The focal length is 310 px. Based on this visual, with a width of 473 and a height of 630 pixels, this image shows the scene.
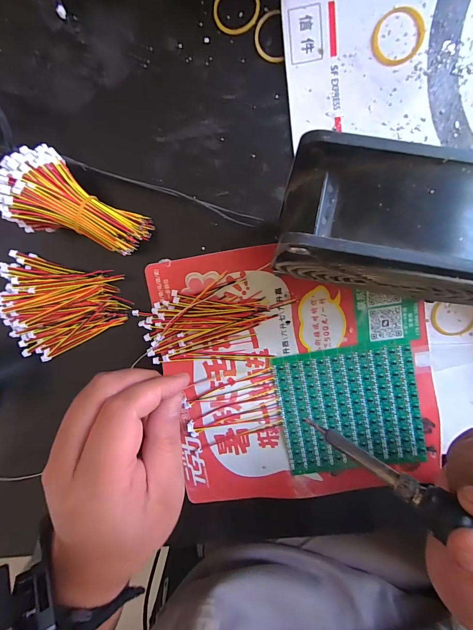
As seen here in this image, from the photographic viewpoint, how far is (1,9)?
21.8 centimetres

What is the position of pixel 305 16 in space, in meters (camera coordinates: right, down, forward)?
(0.044, -0.193, 0.199)

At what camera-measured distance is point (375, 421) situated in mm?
229

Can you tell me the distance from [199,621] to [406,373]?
25.0cm

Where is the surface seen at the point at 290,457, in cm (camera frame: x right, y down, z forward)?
(4.3, 11.2, 24.1)

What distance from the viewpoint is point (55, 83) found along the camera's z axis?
22.2 centimetres

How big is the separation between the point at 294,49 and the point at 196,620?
424 millimetres

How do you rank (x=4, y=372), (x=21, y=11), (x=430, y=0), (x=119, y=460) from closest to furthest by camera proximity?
(x=119, y=460)
(x=430, y=0)
(x=21, y=11)
(x=4, y=372)

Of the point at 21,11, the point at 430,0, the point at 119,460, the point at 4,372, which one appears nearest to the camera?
the point at 119,460

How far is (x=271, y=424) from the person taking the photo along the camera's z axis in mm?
241

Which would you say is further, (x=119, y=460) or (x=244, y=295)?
(x=244, y=295)

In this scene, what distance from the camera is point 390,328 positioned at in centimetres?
22.7

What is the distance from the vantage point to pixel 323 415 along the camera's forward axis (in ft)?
0.77

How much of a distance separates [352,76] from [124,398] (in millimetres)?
247

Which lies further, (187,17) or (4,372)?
(4,372)

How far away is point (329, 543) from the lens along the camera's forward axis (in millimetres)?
303

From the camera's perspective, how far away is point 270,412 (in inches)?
9.40

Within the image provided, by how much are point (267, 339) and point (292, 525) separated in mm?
248

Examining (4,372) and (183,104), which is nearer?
(183,104)

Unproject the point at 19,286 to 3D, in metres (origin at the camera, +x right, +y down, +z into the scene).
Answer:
(-0.165, -0.022, 0.234)

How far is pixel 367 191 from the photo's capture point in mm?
114

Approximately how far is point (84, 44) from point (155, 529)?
1.056 feet

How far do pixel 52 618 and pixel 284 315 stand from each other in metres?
0.22
